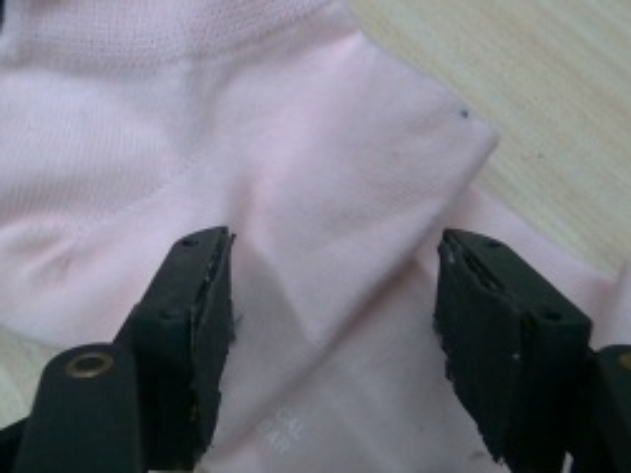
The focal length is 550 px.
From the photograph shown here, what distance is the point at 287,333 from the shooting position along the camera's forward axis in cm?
10.0

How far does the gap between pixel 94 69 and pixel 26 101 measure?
0.050ft

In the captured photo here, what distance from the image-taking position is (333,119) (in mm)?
109

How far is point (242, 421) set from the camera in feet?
0.337

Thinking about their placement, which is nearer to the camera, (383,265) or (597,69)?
(383,265)

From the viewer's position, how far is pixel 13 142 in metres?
0.105

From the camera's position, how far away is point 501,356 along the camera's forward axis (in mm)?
72

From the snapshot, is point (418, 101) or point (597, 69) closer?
point (418, 101)

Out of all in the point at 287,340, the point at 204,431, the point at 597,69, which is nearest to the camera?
the point at 204,431

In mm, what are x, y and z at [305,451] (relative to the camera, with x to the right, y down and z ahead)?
(-2, 41, 105)

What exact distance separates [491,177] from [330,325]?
2.05 inches

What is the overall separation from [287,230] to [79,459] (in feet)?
0.203

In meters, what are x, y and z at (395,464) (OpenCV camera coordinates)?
(0.015, 0.043, 0.104)

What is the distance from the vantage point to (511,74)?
133 millimetres

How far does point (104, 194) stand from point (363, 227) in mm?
52

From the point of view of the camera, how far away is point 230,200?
0.108m

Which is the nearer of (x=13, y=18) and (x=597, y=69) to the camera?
(x=13, y=18)

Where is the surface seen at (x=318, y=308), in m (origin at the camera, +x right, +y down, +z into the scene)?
(0.000, 0.013, 0.102)

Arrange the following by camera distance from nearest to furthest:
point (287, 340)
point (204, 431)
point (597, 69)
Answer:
1. point (204, 431)
2. point (287, 340)
3. point (597, 69)

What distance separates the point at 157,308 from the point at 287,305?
0.037 metres

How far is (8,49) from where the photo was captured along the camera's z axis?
0.104 m

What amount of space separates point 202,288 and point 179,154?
4.5cm

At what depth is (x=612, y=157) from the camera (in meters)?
0.126
